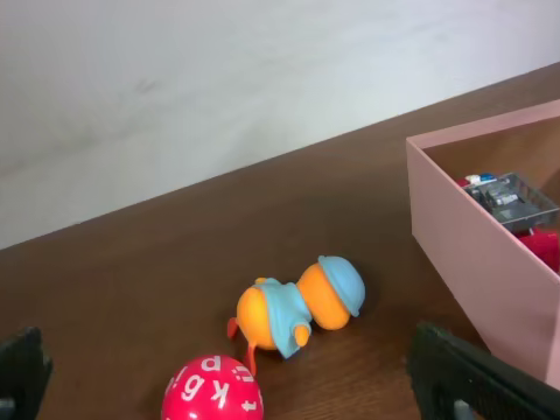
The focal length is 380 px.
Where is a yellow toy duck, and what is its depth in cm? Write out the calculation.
Position in the image: (280, 307)
Opposite edges: (243, 334), (356, 271)
Size in pixels = sqrt((356 - 243)**2 + (334 - 271)**2) = 129 px
Physical size ~ 10.0 cm
Depth = focal length * physical size / size in pixels = 380 * 10.0 / 129 = 29.5 cm
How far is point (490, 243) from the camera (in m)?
0.205
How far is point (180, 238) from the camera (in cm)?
49.4
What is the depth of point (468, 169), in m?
0.323
